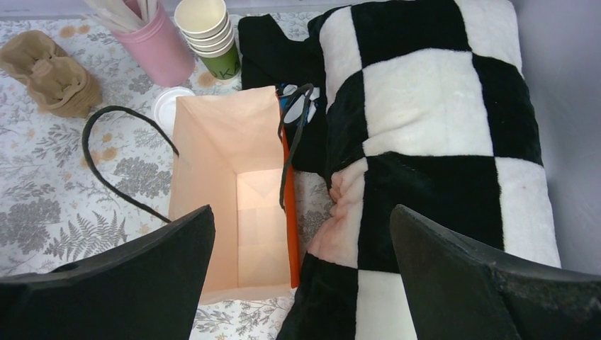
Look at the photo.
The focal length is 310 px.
Tell me which of point (41, 227) and point (324, 251) sits nearer to the lens.
(A) point (41, 227) (B) point (324, 251)
Answer:
B
Tell me which of point (266, 271) and point (203, 248) sits nearer to the lens.
(A) point (266, 271) (B) point (203, 248)
Answer:
B
Tell me which of point (582, 242) and point (71, 171) sits nearer to the lens.
(A) point (71, 171) (B) point (582, 242)
Answer:
B
Along the viewing direction, how far away is point (254, 166)?
(A) 8 centimeters (B) 29 centimeters (C) 56 centimeters (D) 15 centimeters
Answer:
C
Tell me the distance between point (41, 227) and point (324, 251).
(A) 56 centimeters (B) 84 centimeters
Answer:
A
Length of the straight line joining point (266, 271) and point (582, 242)?
(A) 45 centimeters (B) 24 centimeters (C) 13 centimeters (D) 7 centimeters
Answer:
A
